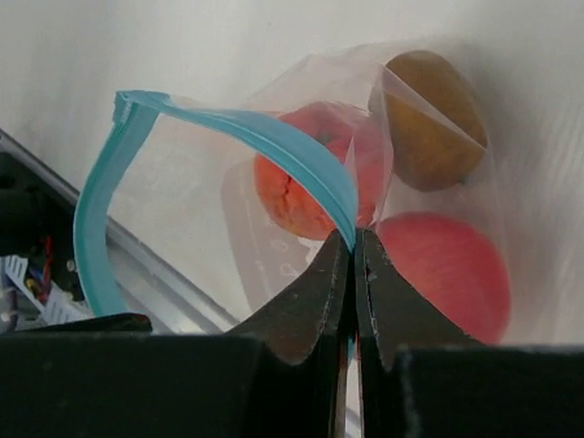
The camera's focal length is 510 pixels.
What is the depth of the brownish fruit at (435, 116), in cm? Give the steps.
Real size ≈ 6.8 cm
Edges: (426, 50), (445, 187)
Apparent size = √((445 - 426)² + (187 - 50)²) = 138 px
Distance from the camera = focal length × real size / apparent size = 510 × 6.8 / 138 = 25.1 cm
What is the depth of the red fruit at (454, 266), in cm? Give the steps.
Real size ≈ 6.7 cm
Edges: (400, 215), (508, 317)
Apparent size = √((508 - 400)² + (317 - 215)²) = 149 px
Distance from the camera = focal length × real size / apparent size = 510 × 6.7 / 149 = 22.9 cm
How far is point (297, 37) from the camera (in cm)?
33.2
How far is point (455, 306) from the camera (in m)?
0.21
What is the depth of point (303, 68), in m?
0.33
